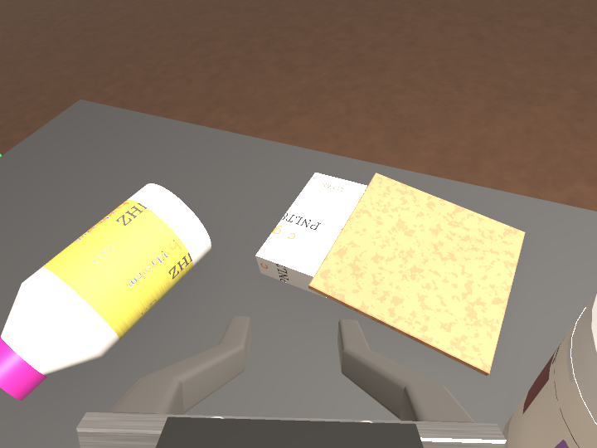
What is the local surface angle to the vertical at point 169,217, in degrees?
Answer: 52 degrees
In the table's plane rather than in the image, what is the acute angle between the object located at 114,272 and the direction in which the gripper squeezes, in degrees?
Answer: 55 degrees
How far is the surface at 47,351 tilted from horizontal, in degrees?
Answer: 67 degrees
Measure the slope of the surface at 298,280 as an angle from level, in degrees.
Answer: 90 degrees
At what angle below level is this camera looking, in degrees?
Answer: 47 degrees
